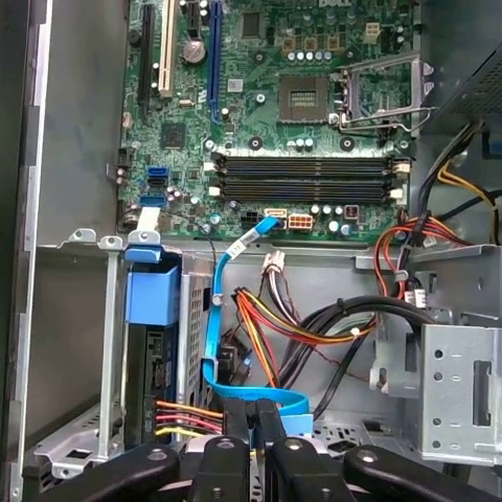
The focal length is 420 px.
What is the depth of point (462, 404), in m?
0.18
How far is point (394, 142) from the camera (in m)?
0.34
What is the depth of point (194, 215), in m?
0.36
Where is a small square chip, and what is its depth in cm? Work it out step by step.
Pixel: (173, 133)
Edges: (173, 122), (173, 149)
Size in the image = 149 − 122 = 27 px
Actual size ≈ 2.3 cm
Depth = focal length × actual size / size in the image = 420 × 2.3 / 27 = 35.8 cm
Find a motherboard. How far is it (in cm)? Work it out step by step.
Pixel: (266, 105)
Edges: (124, 112), (410, 123)
Size in the image = √((410 − 124)² + (123 − 112)²) = 286 px
Actual size ≈ 24.1 cm
Depth = focal length × actual size / size in the image = 420 × 24.1 / 286 = 35.4 cm
